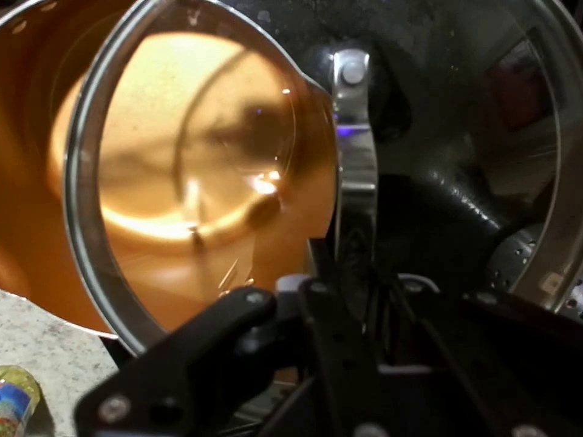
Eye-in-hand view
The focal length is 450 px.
> How far apart, point to point, are the spot at pixel 7,220 and the spot at pixel 63,360, in mm? A rough figure will do. Reply in plain English.
I get 319 mm.
> Is the spot at pixel 221,142 nearer the camera than the spot at pixel 7,220, or is it the reverse? Reply in plain English.
The spot at pixel 7,220, by the look of it.
> From the spot at pixel 558,28, how far is the spot at pixel 416,306, in mm? A rough figure will do. Reply in plain English.
Straight line: 137 mm.
> How distant is the spot at pixel 530,403 from the spot at pixel 252,109, in mm? A rough figure will do. Reply in plain English.
Estimated: 326 mm.
> In this picture, how far from the camera is the spot at pixel 530,403, in mm? A rough figure will do. Reply in plain English.
That's 79 mm.
